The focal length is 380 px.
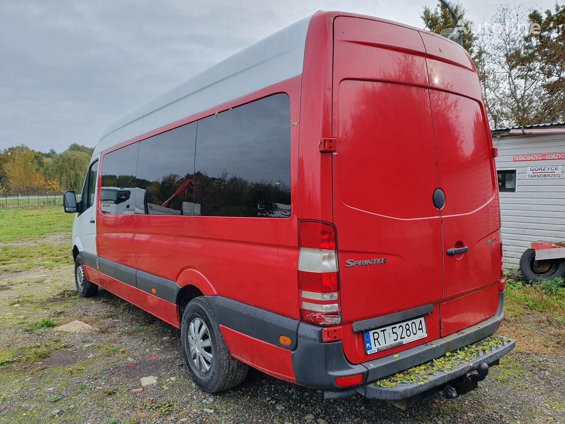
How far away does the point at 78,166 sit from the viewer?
156 ft

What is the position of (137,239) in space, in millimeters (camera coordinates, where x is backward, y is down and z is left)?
(-4270, 310, 1633)

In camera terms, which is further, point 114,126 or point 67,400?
point 114,126

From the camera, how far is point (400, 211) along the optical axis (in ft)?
7.79

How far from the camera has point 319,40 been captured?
222cm

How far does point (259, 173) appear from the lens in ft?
8.41

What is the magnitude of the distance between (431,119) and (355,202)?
0.89 metres

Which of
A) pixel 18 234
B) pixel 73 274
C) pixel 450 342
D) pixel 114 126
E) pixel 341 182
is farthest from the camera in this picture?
pixel 18 234

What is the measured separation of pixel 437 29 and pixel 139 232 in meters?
20.5

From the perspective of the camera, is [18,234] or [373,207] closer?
[373,207]

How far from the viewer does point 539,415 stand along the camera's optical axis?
277cm

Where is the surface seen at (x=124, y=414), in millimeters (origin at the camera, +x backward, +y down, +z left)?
(-2883, 1534, 1196)

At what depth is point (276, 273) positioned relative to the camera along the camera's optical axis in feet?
7.72

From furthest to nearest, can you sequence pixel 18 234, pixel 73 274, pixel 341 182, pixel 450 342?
pixel 18 234 > pixel 73 274 > pixel 450 342 > pixel 341 182

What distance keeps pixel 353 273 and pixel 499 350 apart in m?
1.40

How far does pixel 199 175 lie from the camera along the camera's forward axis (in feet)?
10.5

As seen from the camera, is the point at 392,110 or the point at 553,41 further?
the point at 553,41

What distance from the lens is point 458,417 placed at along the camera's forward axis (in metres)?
2.74

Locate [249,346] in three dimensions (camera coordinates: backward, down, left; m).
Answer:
(-2.61, 0.92, 0.23)

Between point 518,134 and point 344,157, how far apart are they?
22.7 feet

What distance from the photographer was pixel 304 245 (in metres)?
2.18

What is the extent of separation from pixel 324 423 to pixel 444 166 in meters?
1.99

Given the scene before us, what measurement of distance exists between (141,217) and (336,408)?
107 inches
